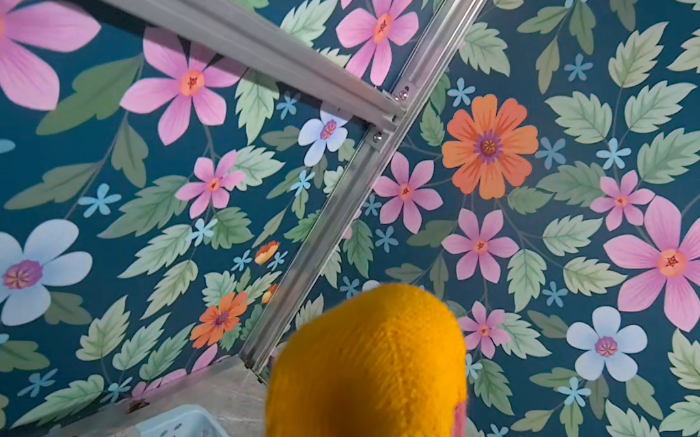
The surface at (598,123) lies at roughly 19.0 inches from the camera.
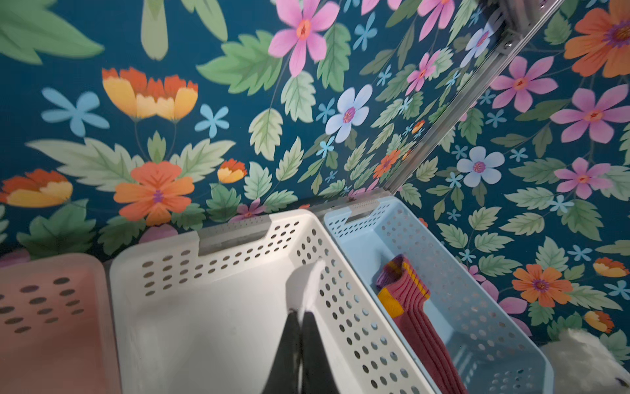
The surface at (295,150) lies at roughly 12.4 inches from the camera.
